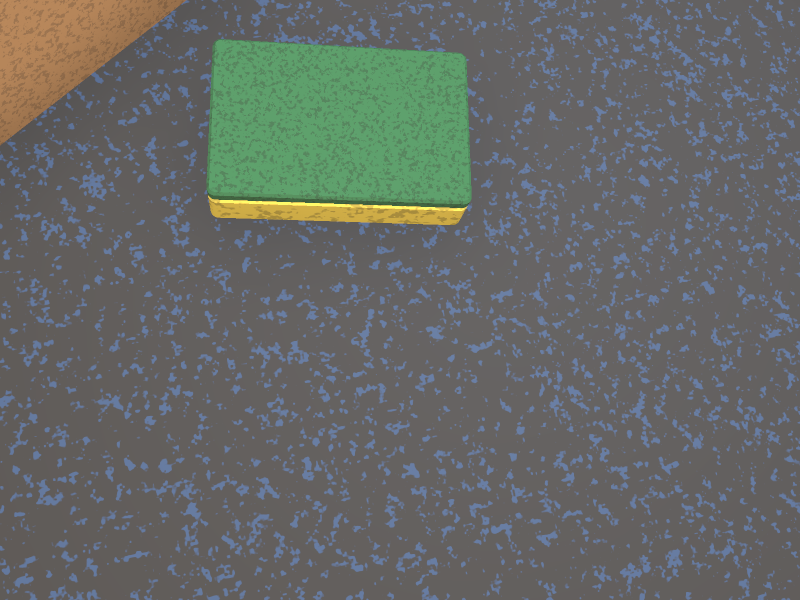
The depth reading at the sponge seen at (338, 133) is 0.340 meters.
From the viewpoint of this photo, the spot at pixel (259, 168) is 0.332 meters away.
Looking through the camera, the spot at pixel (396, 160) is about 0.340 meters away.
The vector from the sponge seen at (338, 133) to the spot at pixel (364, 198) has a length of 0.027 meters.
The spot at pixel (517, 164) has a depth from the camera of 0.375 meters.
